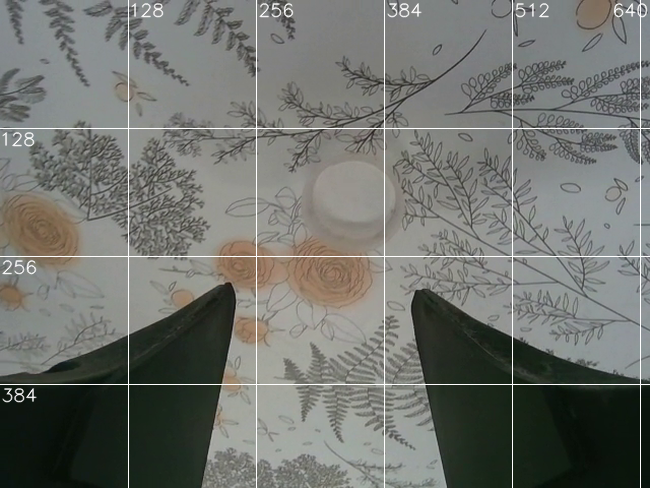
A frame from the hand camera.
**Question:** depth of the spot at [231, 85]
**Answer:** I'd estimate 15.6 cm.

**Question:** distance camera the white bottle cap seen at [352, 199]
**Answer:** About 17.2 cm.

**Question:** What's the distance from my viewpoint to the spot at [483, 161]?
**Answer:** It's roughly 15.8 cm from the lens.

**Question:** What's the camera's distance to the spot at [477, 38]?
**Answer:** Its depth is about 13.9 cm.

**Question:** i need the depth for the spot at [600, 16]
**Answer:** That's 13.2 cm.

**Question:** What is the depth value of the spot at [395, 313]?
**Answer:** That's 19.6 cm.

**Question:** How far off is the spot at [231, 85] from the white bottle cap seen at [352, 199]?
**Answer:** Approximately 6.7 cm.

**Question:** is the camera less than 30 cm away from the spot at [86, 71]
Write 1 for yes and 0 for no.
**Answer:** 1

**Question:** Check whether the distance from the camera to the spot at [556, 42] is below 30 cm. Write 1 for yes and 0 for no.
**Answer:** 1

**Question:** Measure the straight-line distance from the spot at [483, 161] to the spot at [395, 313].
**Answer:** Best guess: 8.2 cm.

